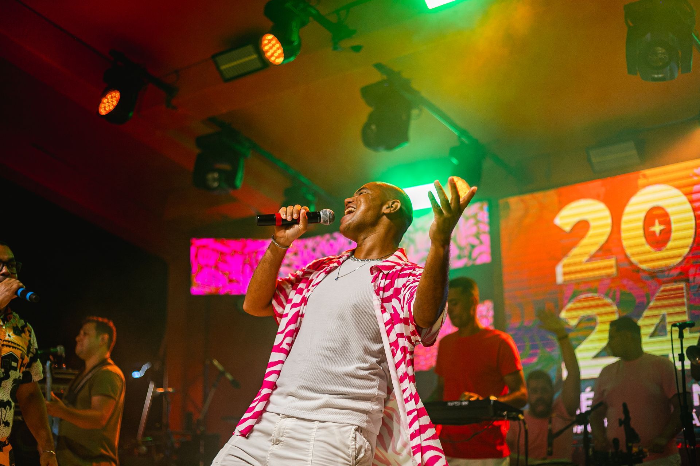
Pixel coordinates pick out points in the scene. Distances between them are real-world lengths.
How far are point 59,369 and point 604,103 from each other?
5.49 meters

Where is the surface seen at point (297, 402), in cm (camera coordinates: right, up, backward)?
(-16, -53, -201)

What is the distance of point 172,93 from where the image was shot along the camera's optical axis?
19.3 feet

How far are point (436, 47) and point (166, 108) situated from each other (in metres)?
2.60

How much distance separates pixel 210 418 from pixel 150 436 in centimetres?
173

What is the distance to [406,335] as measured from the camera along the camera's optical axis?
2.04 m

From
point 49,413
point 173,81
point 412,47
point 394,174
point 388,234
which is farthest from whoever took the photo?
point 394,174

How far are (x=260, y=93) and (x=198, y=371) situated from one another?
164 inches

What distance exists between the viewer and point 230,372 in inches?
332

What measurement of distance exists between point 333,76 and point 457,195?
13.5ft

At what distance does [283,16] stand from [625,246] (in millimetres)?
4053

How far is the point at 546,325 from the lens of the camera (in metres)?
6.48

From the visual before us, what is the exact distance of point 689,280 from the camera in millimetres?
5918

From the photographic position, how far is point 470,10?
4.67 metres

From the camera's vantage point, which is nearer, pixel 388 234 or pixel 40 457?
pixel 388 234

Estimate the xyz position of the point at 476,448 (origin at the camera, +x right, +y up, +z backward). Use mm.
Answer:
(738, -1259, -3785)

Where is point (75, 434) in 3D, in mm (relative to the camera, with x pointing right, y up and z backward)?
(-1788, -1313, -4219)

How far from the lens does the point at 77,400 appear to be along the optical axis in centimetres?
427

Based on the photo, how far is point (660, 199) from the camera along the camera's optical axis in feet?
20.8

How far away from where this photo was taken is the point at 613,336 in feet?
15.6

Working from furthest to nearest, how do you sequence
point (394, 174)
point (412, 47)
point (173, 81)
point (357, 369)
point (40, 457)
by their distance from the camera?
point (394, 174) > point (173, 81) > point (412, 47) > point (40, 457) > point (357, 369)

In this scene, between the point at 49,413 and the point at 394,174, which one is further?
the point at 394,174

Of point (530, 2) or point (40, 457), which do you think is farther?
point (530, 2)
